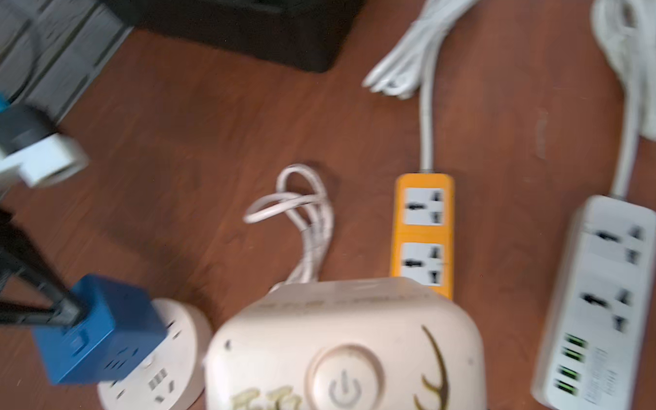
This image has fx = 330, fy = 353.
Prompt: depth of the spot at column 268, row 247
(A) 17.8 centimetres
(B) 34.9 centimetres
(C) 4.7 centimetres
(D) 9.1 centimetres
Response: B

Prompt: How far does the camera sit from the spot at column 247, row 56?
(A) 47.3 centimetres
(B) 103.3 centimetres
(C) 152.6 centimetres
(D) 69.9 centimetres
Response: A

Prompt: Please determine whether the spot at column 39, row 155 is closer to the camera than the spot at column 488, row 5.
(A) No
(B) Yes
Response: B

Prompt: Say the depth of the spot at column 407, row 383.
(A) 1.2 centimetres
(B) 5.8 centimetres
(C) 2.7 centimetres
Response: B

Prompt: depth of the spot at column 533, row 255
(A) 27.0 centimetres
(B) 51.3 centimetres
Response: A

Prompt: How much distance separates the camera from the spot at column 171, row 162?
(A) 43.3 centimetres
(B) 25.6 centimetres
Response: A

